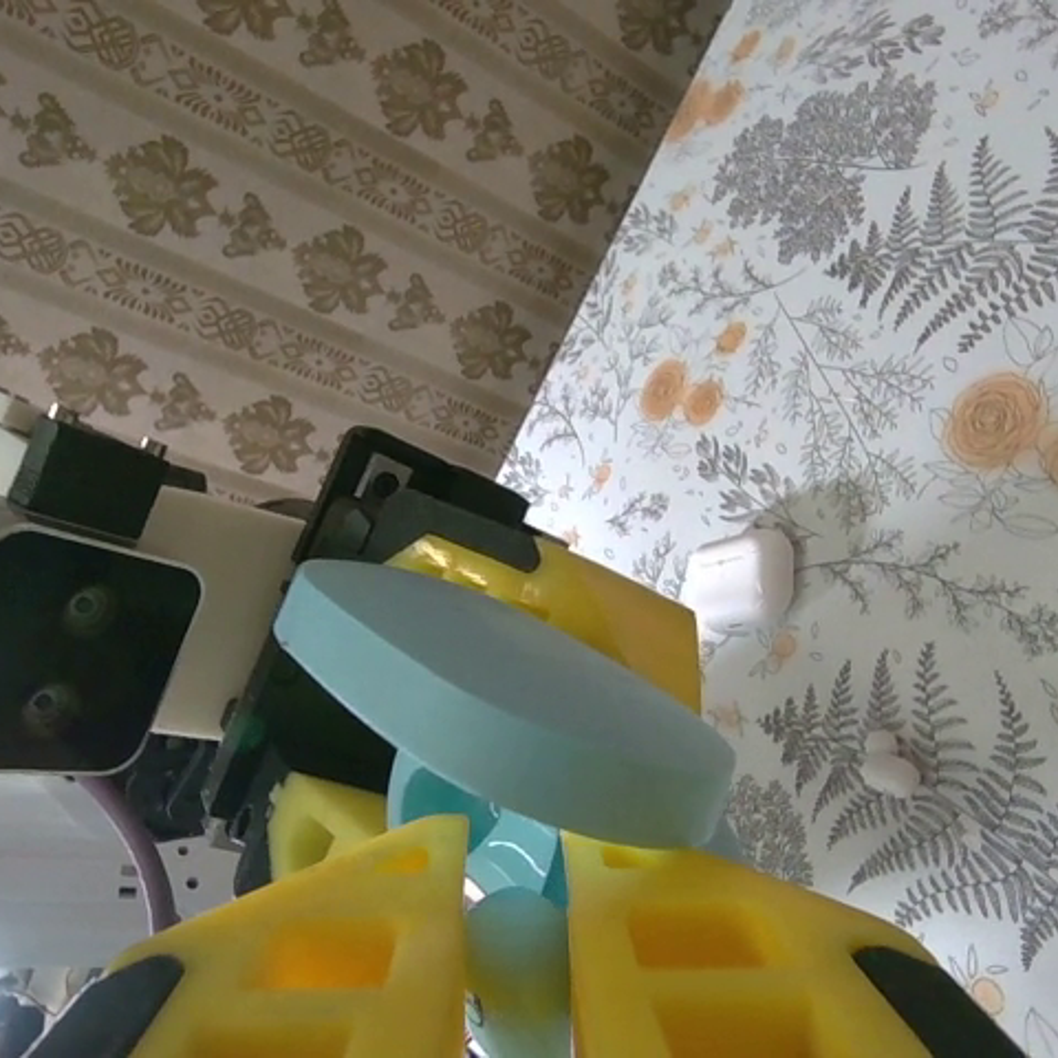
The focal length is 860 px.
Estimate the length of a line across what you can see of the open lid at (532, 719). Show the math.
Real size ≈ 5.2 cm
Opposite edges: (284, 605), (724, 808)
Apparent size = √((724 - 284)² + (808 - 605)²) = 485 px
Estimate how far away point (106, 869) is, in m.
0.399
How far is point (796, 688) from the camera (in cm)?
38.5
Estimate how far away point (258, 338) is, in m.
0.652
